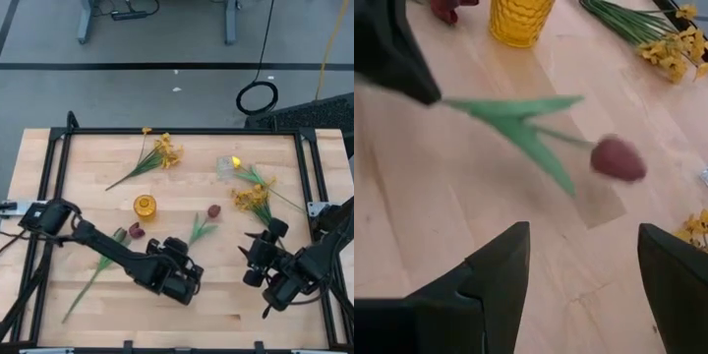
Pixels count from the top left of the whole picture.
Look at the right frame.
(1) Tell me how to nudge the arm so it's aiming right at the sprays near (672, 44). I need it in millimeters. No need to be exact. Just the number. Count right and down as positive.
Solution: 147, -75
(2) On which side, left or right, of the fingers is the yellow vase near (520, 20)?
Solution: left
